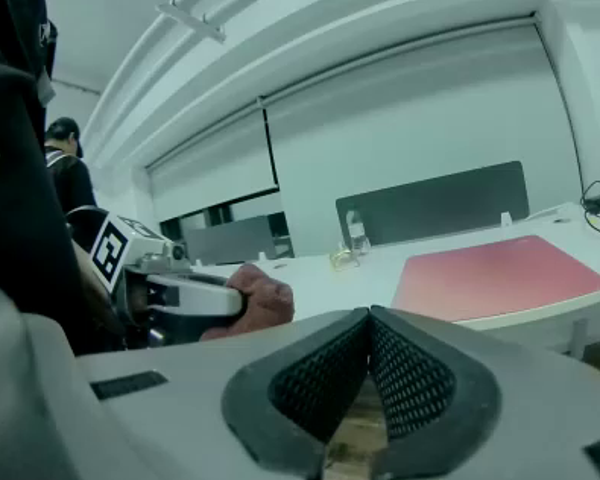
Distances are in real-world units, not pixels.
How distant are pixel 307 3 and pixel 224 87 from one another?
77.3cm

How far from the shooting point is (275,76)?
1208mm

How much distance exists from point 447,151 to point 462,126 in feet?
0.498

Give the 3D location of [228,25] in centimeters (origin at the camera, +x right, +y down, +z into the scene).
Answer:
(-53.3, -123.0, 106.1)

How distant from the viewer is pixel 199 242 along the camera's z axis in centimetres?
165.1

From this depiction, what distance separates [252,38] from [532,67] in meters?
1.570

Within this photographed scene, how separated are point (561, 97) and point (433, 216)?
97.2cm

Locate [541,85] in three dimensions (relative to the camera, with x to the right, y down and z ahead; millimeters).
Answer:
(1145, -731, 545)

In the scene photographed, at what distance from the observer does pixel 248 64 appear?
123.3 centimetres

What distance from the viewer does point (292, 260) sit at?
1.182m

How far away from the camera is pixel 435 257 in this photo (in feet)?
2.163

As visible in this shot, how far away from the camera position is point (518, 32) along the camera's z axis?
1.673 ft

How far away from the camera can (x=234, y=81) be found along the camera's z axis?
1307 mm

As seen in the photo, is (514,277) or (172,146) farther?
(172,146)

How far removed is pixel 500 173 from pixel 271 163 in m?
1.335

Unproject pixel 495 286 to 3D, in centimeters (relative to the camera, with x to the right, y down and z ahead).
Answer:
(40.0, 12.0, 37.7)

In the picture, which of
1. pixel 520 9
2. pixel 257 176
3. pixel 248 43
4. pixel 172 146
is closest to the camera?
pixel 520 9

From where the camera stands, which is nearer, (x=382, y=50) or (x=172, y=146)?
(x=382, y=50)

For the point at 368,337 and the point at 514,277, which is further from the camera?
the point at 514,277

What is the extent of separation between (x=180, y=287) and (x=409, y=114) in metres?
1.209

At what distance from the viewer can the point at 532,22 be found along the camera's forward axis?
431 millimetres

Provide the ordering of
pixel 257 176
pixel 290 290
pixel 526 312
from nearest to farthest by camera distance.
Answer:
pixel 290 290
pixel 526 312
pixel 257 176

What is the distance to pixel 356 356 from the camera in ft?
0.343
